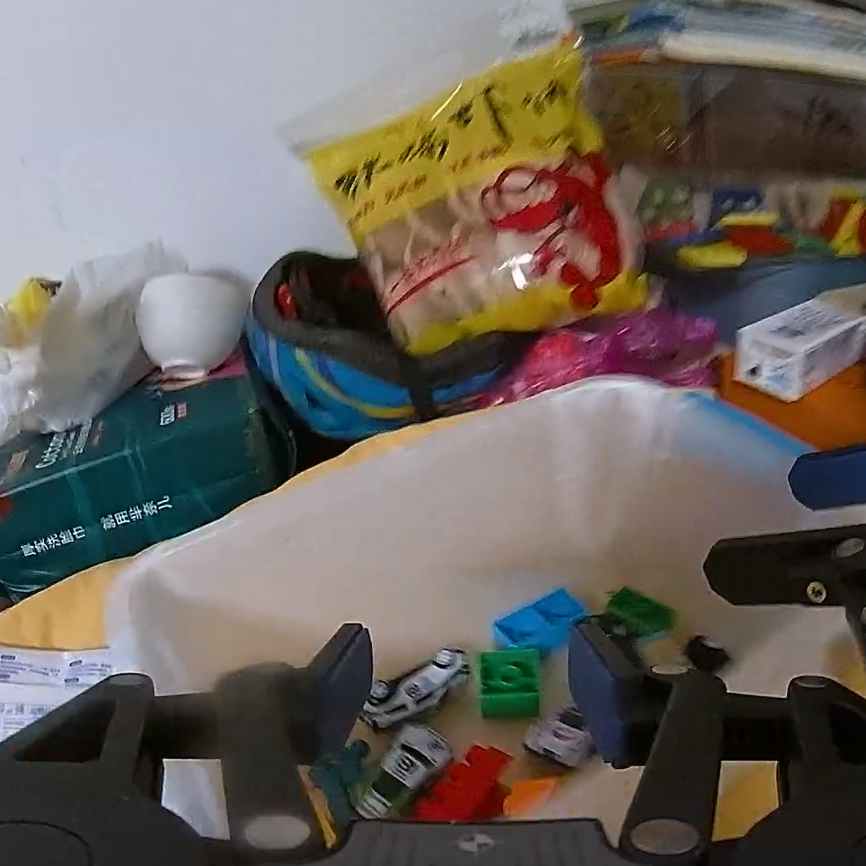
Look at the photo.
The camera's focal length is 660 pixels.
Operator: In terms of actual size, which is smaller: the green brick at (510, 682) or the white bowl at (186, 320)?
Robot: the green brick
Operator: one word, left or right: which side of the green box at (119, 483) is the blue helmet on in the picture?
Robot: right
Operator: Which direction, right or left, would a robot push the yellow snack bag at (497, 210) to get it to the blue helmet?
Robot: left
